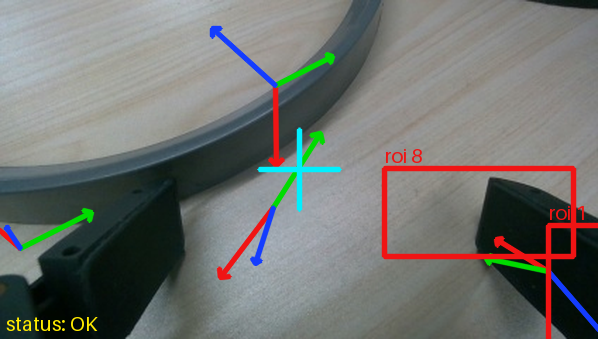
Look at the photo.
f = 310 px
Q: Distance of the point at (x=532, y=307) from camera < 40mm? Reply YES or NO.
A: NO
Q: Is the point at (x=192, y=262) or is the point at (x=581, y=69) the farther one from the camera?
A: The point at (x=581, y=69)
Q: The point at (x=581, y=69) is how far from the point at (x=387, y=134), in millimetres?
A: 94mm
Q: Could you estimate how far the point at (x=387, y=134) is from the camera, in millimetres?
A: 116mm
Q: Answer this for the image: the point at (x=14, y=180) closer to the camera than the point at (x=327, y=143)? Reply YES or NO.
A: YES
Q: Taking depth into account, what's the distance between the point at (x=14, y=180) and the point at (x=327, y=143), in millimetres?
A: 92mm
